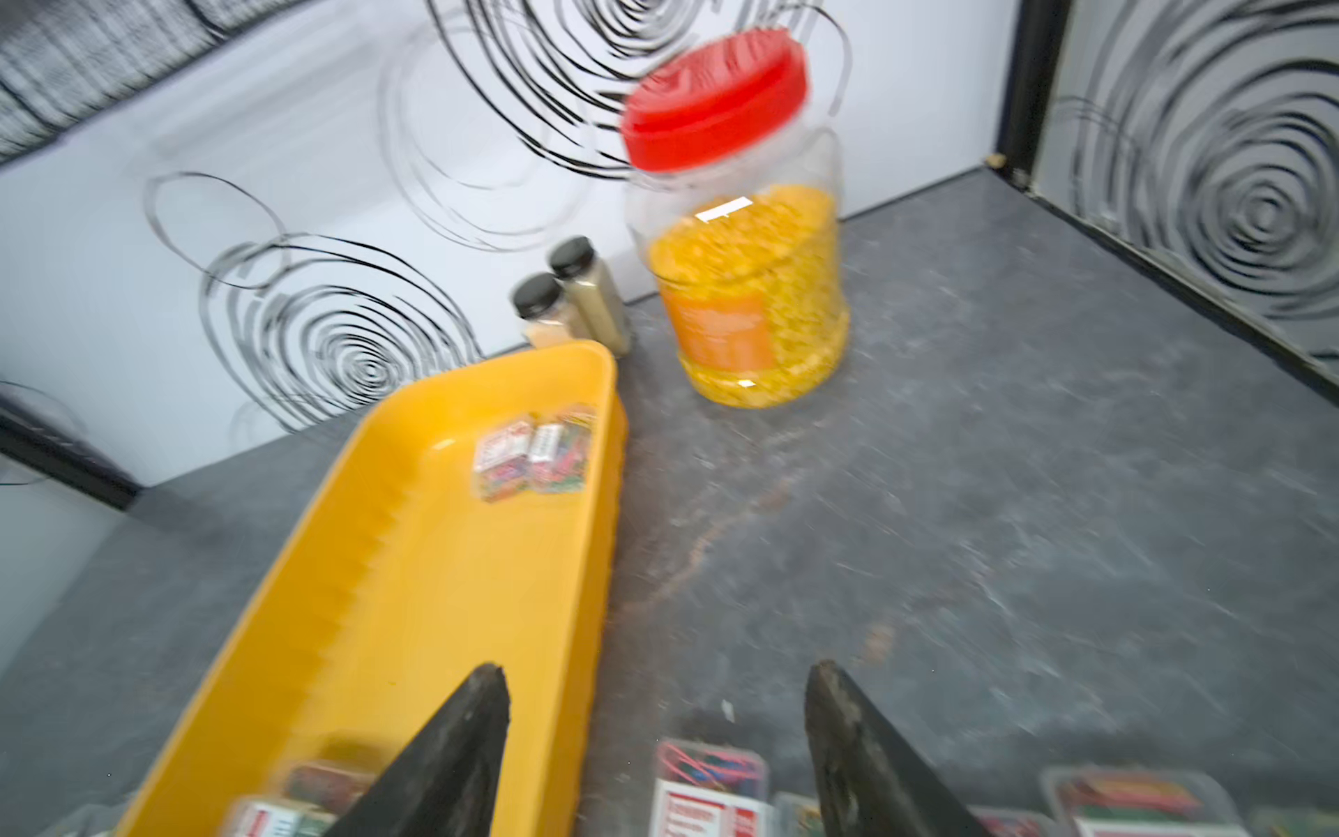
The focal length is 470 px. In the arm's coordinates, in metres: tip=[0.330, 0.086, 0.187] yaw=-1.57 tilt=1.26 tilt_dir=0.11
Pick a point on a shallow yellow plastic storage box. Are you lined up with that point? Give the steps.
Shallow yellow plastic storage box: pixel (420, 582)
Spot straight below the gripper: (771, 806)
Offset right in the picture ~ -0.253 m
Offset up in the picture ~ 0.141 m
Picture right, in the arm's axes = (cos(yaw), sin(yaw)) = (cos(-1.57), sin(-1.57)) = (0.001, -1.000)
Picture up, in the arm's axes = (-sin(yaw), cos(yaw)) = (1.000, 0.001)
Move = offset right * picture right + offset up * picture up = -0.253 * (0.001, -1.000) + 0.141 * (1.000, 0.001) = (0.141, 0.253) m
New position = tip + move = (0.330, 0.086) + (0.141, 0.253) = (0.471, 0.339) m
Distance to move = sqrt(0.141**2 + 0.253**2) = 0.290 m
Lined up (within 0.02 m)? 0.290 >= 0.02, so no
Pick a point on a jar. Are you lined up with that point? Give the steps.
Jar: pixel (736, 172)
Spot straight below the gripper: (771, 806)
Offset right in the picture ~ 0.043 m (measured parallel to the ground, though from here the point appears left of the landing spot)
Offset up in the picture ~ 0.236 m
Picture right, in the arm's axes = (cos(yaw), sin(yaw)) = (cos(-1.57), sin(-1.57)) = (0.001, -1.000)
Picture up, in the arm's axes = (-sin(yaw), cos(yaw)) = (1.000, 0.001)
Move = offset right * picture right + offset up * picture up = 0.043 * (0.001, -1.000) + 0.236 * (1.000, 0.001) = (0.236, -0.043) m
New position = tip + move = (0.330, 0.086) + (0.236, -0.043) = (0.566, 0.043) m
Distance to move = sqrt(0.236**2 + (-0.043)**2) = 0.240 m
Lined up (within 0.02 m)? 0.240 >= 0.02, so no
